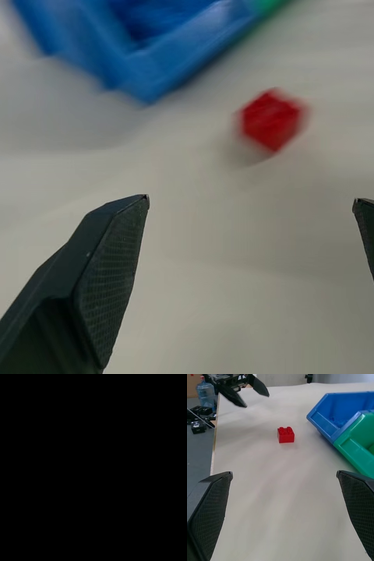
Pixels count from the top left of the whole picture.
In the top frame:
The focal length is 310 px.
the red block at <271, 119> measured width - 3.7 centimeters.
depth to the red block at <271, 119> - 18.6 centimeters.
